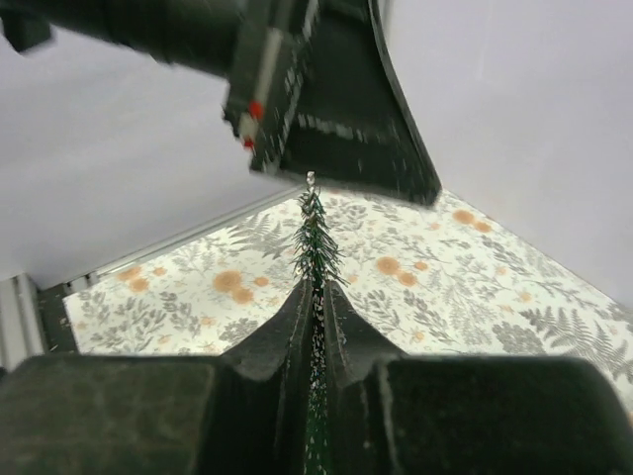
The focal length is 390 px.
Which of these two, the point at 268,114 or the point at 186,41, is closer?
the point at 268,114

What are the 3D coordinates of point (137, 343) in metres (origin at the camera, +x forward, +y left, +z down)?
(0.547, 0.259, 0.145)

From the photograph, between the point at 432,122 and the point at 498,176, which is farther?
the point at 432,122

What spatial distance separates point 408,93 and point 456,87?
0.119 meters

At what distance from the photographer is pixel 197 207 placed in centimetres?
75.9

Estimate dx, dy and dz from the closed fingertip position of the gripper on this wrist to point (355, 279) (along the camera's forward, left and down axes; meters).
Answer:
(0.482, -0.059, 0.042)

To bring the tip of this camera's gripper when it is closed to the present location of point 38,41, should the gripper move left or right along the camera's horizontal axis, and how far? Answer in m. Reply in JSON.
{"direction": "left", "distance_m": 0.127}

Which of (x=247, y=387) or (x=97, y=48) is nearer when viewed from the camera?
(x=247, y=387)

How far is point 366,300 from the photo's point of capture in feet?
1.975

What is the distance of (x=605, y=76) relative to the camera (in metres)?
0.489

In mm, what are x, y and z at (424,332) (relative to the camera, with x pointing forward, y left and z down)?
(562, -152, 133)

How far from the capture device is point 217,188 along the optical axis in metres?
0.761

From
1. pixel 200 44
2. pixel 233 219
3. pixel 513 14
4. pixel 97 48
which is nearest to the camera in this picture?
pixel 200 44

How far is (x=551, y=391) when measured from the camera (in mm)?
32

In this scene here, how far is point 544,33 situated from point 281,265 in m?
0.511

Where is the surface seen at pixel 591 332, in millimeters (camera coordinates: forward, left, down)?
(562, -398, 134)

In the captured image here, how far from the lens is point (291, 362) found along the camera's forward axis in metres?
0.075

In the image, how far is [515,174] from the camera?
25.77 inches

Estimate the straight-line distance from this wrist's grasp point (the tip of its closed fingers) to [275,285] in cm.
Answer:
48.1

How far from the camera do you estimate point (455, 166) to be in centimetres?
75.5

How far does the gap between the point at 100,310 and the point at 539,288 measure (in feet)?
2.265

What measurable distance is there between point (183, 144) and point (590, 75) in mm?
616

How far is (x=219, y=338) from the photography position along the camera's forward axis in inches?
21.75

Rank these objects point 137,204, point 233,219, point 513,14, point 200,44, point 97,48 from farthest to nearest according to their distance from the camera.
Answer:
point 233,219 > point 137,204 > point 513,14 > point 97,48 > point 200,44

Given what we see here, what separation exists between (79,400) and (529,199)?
72.9 centimetres

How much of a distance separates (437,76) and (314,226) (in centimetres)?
66.7

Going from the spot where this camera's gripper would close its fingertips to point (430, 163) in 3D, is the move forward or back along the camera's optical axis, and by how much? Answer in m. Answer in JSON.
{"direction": "forward", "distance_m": 0.019}
